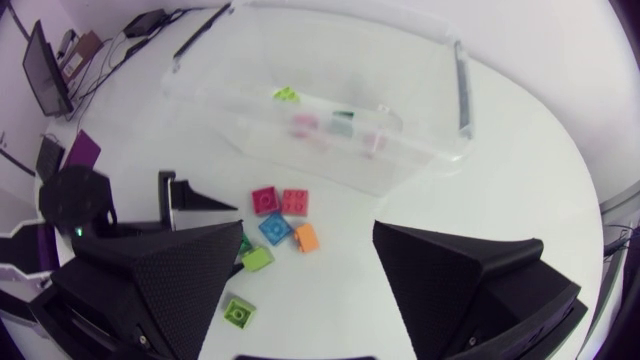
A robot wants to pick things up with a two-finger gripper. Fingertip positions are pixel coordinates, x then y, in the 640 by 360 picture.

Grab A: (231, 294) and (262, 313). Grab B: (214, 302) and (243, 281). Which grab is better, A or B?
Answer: A

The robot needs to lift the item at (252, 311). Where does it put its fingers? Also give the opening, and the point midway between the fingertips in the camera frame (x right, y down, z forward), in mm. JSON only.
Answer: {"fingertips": [[225, 302], [260, 323]], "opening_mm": 55, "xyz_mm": [-90, 188, 244]}

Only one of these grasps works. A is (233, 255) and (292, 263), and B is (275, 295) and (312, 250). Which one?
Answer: A

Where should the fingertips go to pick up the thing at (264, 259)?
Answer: [[253, 242], [269, 274]]

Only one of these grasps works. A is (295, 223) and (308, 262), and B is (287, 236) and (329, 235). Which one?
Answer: B

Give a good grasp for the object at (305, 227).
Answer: [[286, 222], [333, 257]]

